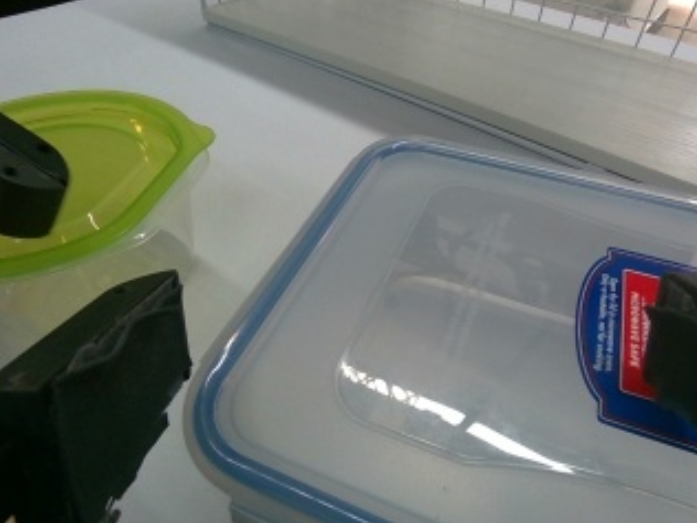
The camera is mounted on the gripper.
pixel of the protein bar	not in this picture
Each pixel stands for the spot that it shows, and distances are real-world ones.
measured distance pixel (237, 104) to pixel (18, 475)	11.5 inches
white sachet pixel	not in view
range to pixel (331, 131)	11.6 inches
